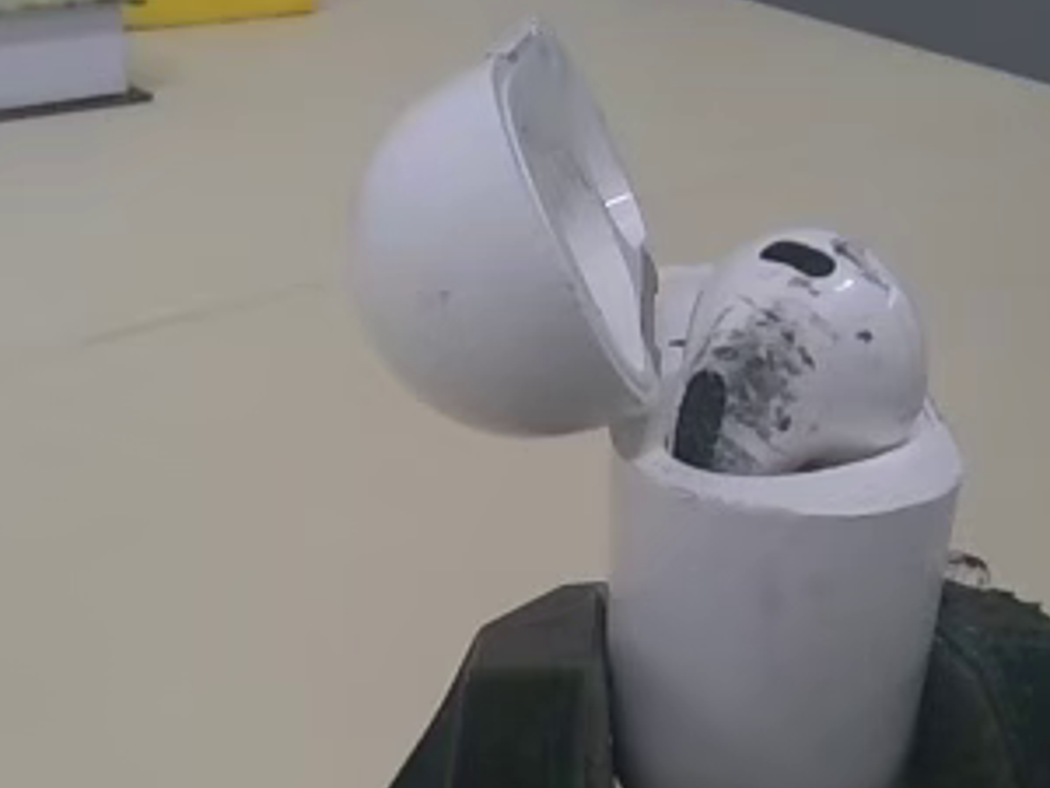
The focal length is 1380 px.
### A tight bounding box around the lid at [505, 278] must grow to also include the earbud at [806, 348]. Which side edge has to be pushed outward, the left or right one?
Right

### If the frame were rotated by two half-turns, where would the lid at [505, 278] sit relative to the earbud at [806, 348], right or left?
Left

